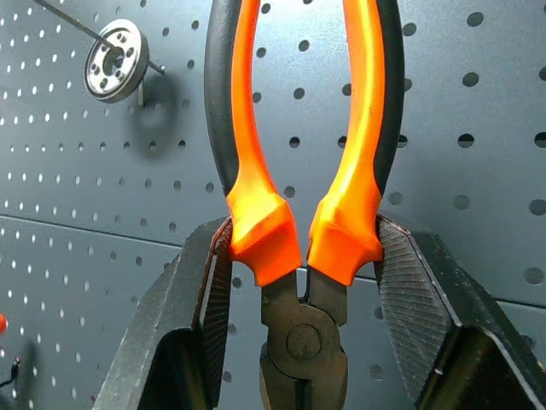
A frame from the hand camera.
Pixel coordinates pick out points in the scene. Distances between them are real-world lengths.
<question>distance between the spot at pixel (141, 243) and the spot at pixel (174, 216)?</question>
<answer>~3.2 centimeters</answer>
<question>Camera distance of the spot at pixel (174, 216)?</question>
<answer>~20.4 centimeters</answer>
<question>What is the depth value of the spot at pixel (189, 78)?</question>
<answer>~21.1 centimeters</answer>
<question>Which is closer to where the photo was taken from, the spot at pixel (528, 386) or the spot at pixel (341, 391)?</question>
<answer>The spot at pixel (528, 386)</answer>
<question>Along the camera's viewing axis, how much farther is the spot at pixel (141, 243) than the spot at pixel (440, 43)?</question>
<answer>~7.0 centimeters</answer>
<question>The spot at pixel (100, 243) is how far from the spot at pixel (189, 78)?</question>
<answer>~12.9 centimeters</answer>
